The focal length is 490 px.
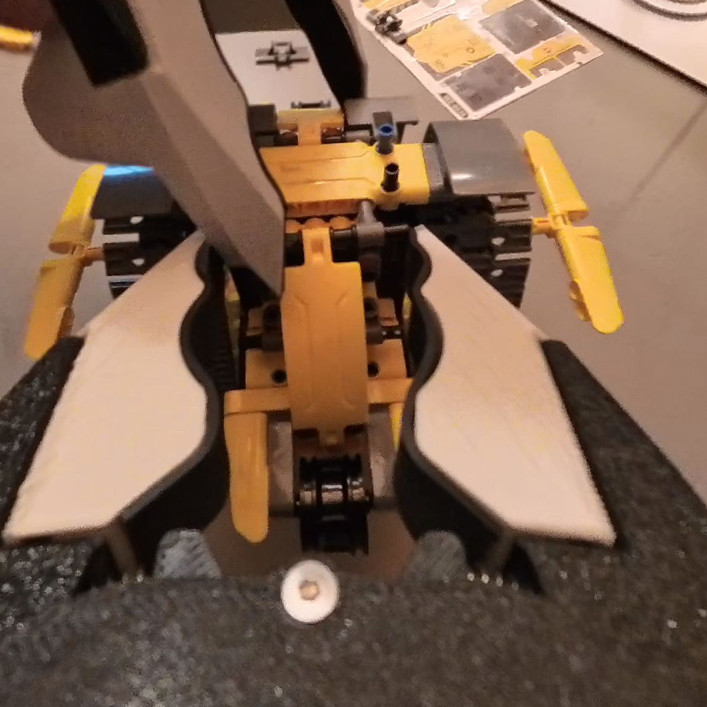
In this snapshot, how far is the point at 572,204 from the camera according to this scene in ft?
0.590

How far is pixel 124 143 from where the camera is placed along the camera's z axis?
105 mm

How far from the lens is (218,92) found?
0.093m

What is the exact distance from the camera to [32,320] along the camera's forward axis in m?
0.149

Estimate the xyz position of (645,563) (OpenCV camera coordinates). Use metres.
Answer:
(0.034, 0.023, 0.066)

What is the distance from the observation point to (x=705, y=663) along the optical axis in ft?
0.193

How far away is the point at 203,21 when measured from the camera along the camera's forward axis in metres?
0.088

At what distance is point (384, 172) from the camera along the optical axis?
139 mm

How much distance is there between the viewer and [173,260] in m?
0.110

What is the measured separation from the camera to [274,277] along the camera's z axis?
0.417 feet
